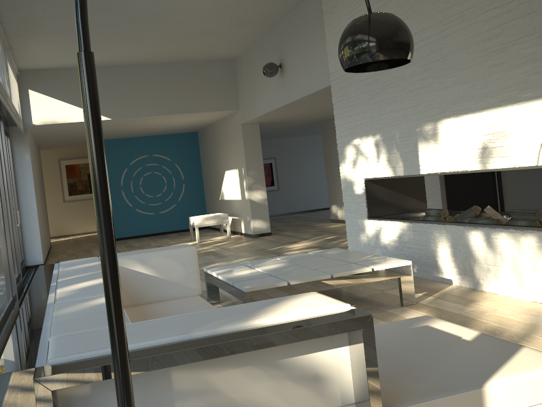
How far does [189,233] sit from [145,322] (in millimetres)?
11254

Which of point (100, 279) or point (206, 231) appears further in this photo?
point (206, 231)

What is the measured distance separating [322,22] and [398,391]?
226 inches

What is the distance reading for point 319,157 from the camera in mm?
15638

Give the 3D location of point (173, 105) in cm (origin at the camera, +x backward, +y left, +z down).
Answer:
(-986, 162, -161)

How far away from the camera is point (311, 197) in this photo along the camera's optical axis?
51.1 feet

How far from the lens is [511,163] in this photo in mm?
4028

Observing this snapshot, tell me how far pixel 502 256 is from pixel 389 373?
8.82 ft

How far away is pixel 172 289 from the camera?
3.38 meters

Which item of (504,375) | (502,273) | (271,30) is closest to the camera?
(504,375)

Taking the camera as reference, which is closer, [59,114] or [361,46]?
[361,46]

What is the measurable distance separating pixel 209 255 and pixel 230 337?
715 cm

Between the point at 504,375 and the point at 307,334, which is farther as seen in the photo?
the point at 504,375

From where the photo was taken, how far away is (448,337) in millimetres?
2132

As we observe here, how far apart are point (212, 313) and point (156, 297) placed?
1829 millimetres

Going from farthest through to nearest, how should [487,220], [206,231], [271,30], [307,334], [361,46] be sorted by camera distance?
[206,231], [271,30], [487,220], [361,46], [307,334]

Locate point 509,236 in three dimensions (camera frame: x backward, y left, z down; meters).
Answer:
(-4.13, -1.61, 0.22)

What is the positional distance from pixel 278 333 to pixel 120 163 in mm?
12074

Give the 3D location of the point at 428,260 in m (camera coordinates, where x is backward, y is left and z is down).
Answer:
(-5.09, -1.31, 0.47)

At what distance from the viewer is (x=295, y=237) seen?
960 centimetres

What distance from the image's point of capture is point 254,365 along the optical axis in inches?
57.1

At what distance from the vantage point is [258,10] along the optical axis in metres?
7.39

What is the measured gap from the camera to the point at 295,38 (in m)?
7.59
